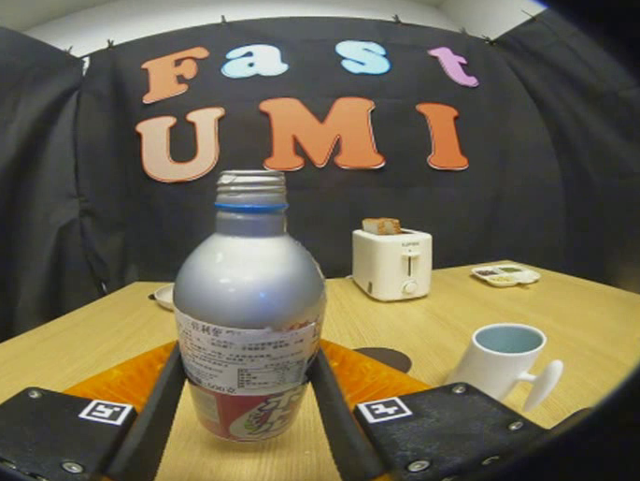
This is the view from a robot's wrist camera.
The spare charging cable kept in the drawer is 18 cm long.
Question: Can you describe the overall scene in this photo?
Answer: A gripper with two black fingers is positioned around a silver bottle at a light wooden table. A white toaster, a mug and a small divided dish sit further back. Behind them, colourful letters are fixed to a black curtain.

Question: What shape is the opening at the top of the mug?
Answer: Round

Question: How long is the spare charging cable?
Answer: 18 cm

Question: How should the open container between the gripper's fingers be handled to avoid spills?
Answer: Keep it upright

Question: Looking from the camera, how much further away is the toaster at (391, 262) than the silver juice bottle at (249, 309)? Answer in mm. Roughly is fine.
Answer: Roughly 501 mm farther from the camera.

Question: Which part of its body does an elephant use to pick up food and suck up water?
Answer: An elephant uses its trunk to pick up food and suck up water.

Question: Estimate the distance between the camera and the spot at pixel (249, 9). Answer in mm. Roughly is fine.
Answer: Approximately 849 mm.

